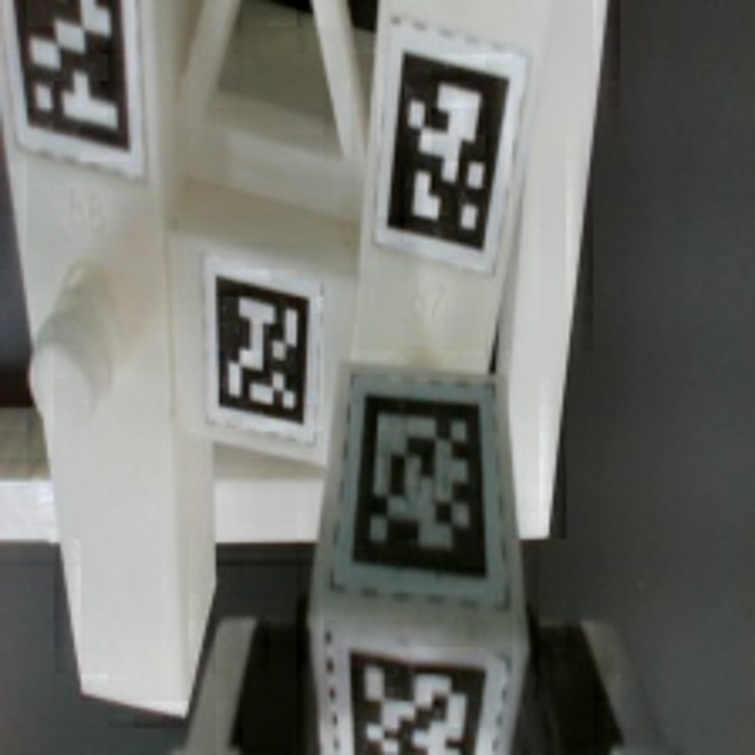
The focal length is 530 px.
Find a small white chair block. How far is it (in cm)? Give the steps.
Location: (453, 92)
Endpoints: (369, 174), (520, 187)
Size in the image = √((520 - 369)² + (187 - 174)²) = 152 px
Real size ≈ 2.9 cm
Depth = focal length × real size / size in the image = 530 × 2.9 / 152 = 10.1 cm
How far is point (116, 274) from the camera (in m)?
0.115
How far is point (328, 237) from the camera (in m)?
0.113
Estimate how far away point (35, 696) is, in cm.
32.6
